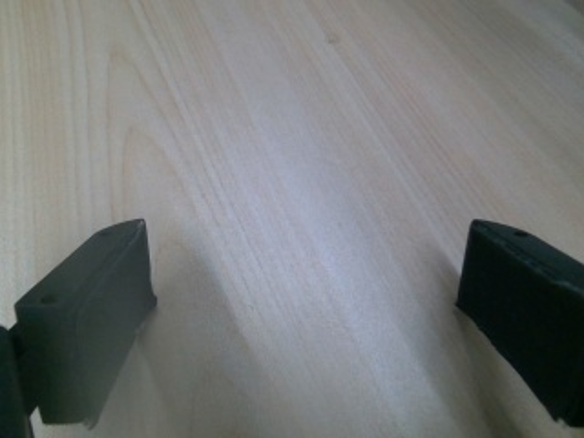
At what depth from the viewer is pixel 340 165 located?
0.406ft

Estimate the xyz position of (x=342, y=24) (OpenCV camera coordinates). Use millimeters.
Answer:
(20, -77, 157)

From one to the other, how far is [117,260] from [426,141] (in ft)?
0.330

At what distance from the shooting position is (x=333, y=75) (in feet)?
0.468

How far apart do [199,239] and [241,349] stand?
32 mm

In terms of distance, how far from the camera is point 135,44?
14.8 cm

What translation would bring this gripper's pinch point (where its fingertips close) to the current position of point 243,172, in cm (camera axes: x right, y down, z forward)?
(-1.7, -2.1, 0.8)

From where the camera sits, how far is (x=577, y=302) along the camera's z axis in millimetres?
65

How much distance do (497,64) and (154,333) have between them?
14.7cm

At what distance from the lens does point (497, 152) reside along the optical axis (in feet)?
0.420

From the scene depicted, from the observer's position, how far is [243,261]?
4.21 inches

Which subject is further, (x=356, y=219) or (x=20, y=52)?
(x=20, y=52)

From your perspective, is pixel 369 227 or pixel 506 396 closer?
pixel 506 396

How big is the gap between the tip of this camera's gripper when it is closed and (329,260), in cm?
1.0

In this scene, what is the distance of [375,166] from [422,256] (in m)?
0.031

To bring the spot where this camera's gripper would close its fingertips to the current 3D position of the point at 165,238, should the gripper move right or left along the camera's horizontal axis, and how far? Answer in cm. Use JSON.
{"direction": "left", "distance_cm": 3.8}

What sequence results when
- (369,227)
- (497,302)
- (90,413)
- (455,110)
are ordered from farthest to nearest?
(455,110) > (369,227) > (497,302) > (90,413)

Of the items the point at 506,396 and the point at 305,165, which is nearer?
the point at 506,396

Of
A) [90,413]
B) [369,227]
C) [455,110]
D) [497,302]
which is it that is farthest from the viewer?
[455,110]

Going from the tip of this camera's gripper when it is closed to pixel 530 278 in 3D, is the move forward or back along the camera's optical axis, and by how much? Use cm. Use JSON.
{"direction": "back", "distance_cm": 4.0}

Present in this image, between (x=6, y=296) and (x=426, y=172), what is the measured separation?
0.123m

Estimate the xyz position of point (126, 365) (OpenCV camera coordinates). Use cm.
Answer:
(-3.9, 3.5, 9.2)

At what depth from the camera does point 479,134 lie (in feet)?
0.431

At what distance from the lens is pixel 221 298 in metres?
0.102

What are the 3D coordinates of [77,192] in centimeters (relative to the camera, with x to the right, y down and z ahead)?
(-6.4, -0.8, 11.5)

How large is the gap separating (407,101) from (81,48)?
123mm

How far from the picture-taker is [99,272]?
2.53 inches
